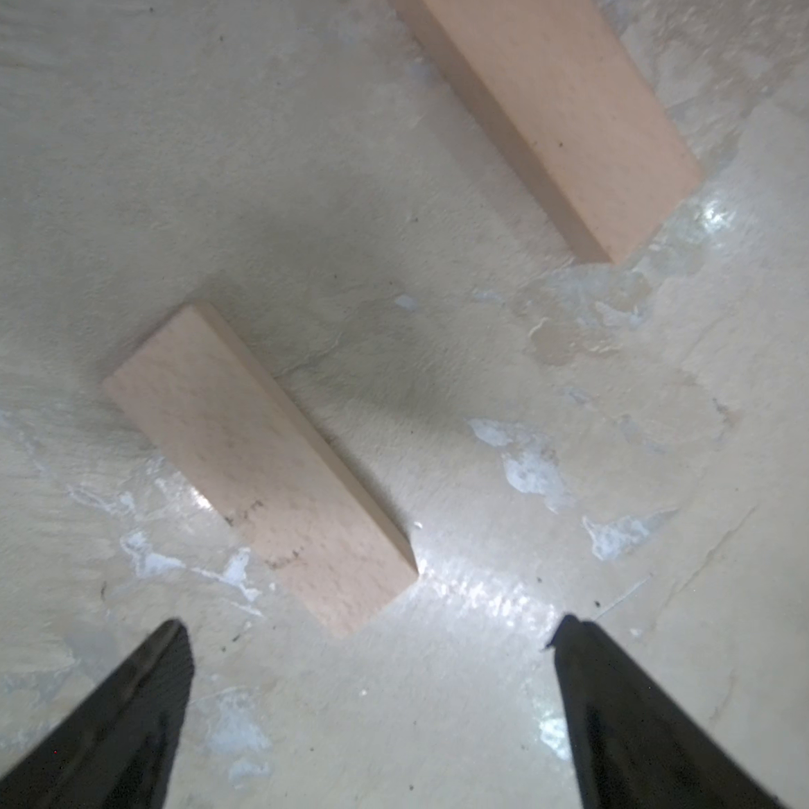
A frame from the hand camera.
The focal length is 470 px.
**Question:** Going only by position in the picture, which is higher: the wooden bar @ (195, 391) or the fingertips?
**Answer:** The wooden bar @ (195, 391)

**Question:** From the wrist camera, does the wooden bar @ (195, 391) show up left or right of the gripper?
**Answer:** Left

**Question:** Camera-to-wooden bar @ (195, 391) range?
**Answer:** 4 inches

